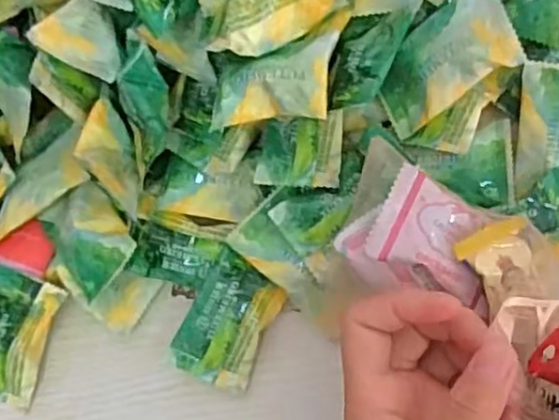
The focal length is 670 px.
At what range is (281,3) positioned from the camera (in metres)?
0.30

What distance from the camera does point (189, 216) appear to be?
34.2 cm

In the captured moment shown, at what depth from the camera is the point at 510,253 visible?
0.900ft

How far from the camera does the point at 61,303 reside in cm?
35.6

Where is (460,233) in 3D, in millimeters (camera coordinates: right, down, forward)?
(77, 10, 274)

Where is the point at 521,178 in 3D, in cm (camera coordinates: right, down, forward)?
(11.5, -1.5, 30.3)

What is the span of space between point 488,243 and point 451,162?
0.165 ft

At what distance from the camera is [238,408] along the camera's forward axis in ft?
1.09

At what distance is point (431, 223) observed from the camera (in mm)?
275

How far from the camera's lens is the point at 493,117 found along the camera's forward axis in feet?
1.03

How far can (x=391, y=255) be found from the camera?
276 millimetres

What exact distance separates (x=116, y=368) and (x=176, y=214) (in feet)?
0.28

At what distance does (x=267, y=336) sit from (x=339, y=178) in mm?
86

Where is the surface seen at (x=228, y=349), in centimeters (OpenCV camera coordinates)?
(-2.3, 6.7, 32.8)

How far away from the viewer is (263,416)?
32.8cm
